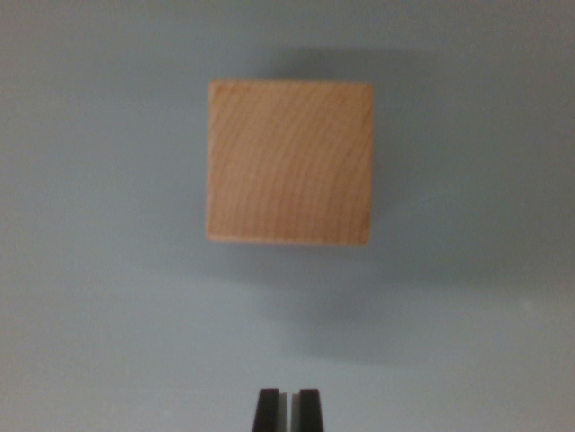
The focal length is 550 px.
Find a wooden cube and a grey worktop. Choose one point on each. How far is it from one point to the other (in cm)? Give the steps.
Wooden cube: pixel (289, 162), depth: about 14.7 cm
Grey worktop: pixel (99, 297), depth: about 19.0 cm
Difference across the image: about 7.8 cm
Depth difference = 19.0 - 14.7 = 4.3 cm
Distance = sqrt(difference across the image^2 + depth difference^2) = sqrt(7.8^2 + 4.3^2) = 8.9 cm
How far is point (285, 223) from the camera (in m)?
0.15
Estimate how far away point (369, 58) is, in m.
0.19
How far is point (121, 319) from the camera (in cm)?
19.0
